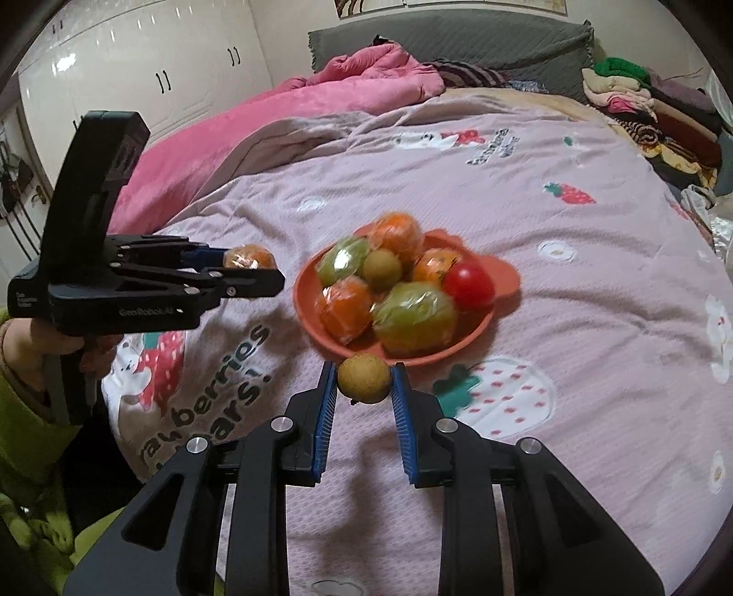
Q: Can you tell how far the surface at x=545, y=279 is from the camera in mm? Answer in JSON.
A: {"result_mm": 181}
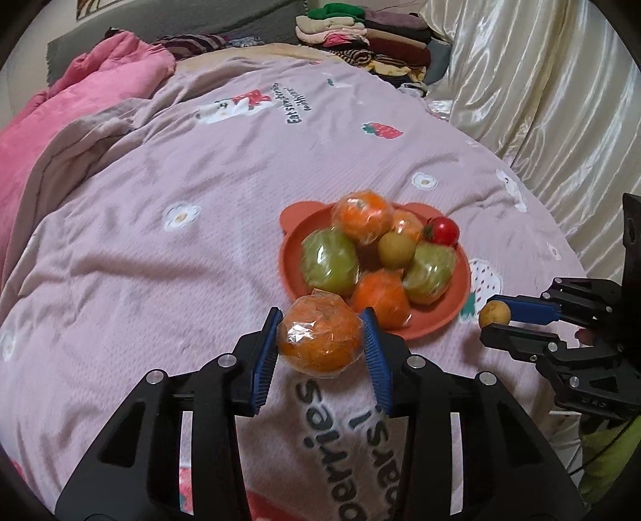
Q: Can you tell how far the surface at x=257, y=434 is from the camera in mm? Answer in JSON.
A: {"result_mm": 118}
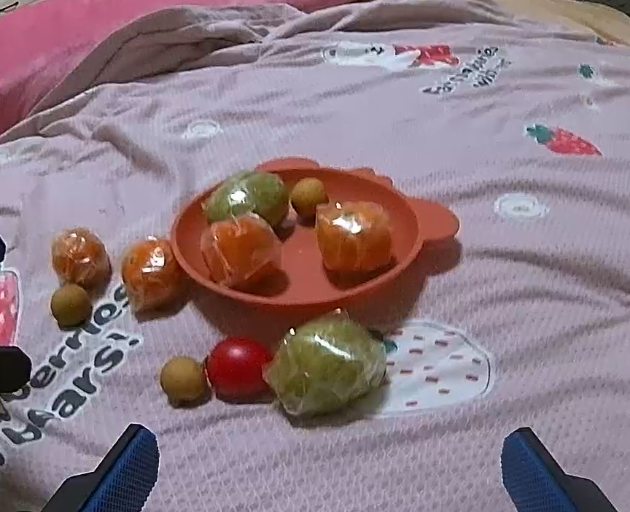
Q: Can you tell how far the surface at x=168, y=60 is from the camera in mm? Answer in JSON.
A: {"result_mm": 524}
